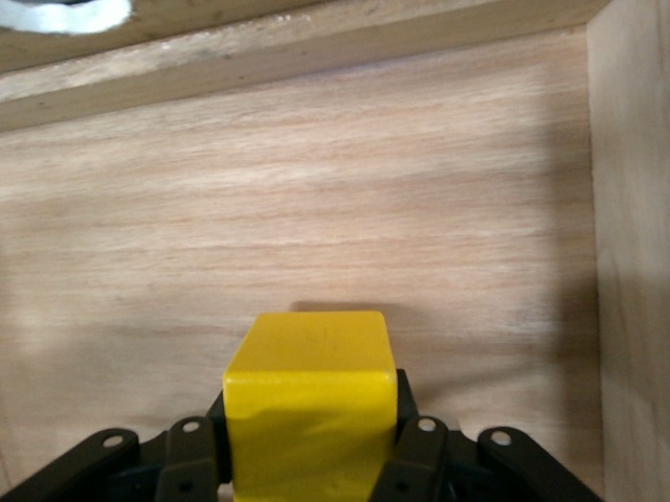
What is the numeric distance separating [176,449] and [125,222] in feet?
0.376

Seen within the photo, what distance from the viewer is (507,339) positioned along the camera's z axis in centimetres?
16.6

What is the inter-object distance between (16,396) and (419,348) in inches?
8.38

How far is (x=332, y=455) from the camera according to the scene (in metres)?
0.112

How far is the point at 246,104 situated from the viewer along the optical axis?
162 millimetres

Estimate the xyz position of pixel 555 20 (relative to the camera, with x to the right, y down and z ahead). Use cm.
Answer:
(7.1, -7.6, 13.1)

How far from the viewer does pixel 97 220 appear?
18.4cm

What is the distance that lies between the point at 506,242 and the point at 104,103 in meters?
0.167

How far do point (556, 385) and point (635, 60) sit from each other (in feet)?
0.400

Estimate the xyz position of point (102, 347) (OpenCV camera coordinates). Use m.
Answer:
(-0.116, 0.047, 0.198)

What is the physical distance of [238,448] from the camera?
0.366 ft

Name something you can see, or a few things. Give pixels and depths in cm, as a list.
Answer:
- block [311, 403]: 10.9 cm

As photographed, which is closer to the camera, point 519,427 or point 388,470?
point 388,470

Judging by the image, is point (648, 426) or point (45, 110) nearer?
point (648, 426)

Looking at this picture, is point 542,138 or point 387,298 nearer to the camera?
point 542,138

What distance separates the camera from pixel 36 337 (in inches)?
8.00

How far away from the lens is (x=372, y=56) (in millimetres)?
145

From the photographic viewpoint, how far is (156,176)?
175mm
